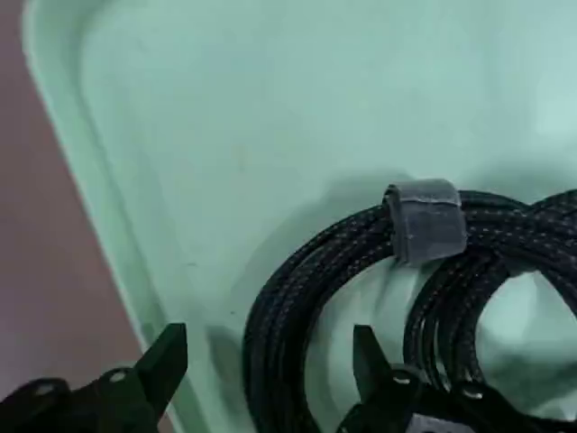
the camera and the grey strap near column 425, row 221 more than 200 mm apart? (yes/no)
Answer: no
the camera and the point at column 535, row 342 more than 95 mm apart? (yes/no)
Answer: yes
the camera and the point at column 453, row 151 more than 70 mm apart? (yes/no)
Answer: yes
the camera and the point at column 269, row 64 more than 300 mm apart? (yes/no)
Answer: no
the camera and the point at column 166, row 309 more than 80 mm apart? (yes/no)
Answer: yes
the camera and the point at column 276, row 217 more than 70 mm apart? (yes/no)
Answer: yes
